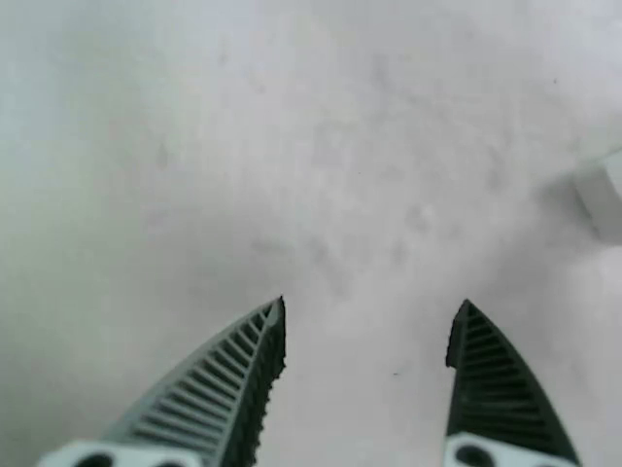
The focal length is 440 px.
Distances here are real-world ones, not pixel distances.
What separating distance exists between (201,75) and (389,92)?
0.233 feet

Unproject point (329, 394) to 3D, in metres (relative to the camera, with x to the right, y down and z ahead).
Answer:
(0.007, 0.057, 0.159)

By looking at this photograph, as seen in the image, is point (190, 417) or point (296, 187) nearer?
point (190, 417)

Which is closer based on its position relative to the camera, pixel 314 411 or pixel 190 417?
pixel 190 417

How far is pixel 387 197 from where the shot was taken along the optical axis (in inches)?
6.24

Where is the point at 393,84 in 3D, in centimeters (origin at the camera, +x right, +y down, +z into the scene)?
(2.9, -5.5, 16.0)

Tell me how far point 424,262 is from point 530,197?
0.139 ft

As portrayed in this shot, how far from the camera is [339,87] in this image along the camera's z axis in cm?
16.2

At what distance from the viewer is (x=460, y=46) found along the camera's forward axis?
15.7cm

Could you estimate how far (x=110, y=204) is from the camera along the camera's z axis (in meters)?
0.168

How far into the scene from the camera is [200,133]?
0.166 metres

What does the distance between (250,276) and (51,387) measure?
0.087m

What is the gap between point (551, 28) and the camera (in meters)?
0.153

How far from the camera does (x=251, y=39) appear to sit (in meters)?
0.167

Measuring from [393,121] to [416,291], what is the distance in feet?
0.203

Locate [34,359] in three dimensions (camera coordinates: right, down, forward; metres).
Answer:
(-0.106, 0.047, 0.168)

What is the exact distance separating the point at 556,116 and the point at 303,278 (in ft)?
0.342

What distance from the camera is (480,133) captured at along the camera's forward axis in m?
0.155

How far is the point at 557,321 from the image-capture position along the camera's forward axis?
0.150 metres

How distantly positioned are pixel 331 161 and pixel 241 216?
0.039 meters

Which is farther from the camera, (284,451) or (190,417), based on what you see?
(284,451)
